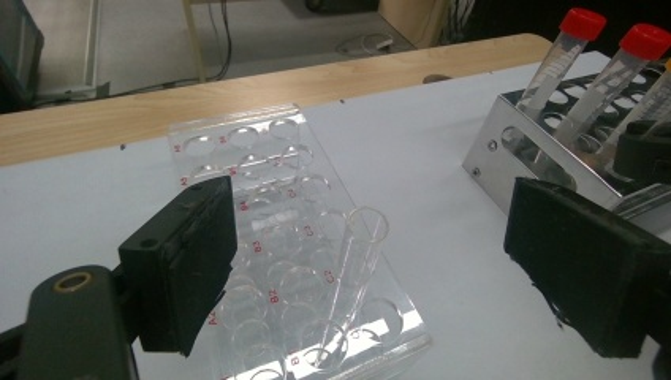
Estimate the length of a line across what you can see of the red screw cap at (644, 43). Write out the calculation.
True size ≈ 1.8 cm
Edge pixels: (640, 57), (651, 26)
Size in pixels = √((651 − 640)² + (57 − 26)²) = 33 px
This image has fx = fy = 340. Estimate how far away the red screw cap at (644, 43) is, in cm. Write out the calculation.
Distance from the camera = focal length × true size / size in pixels = 340 × 1.8 / 33 = 18.5 cm
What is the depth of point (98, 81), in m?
1.47
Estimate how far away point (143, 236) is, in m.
0.06
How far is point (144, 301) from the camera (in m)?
0.06
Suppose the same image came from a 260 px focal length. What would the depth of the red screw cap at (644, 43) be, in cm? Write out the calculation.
Distance from the camera = focal length × true size / size in pixels = 260 × 1.8 / 33 = 14.2 cm
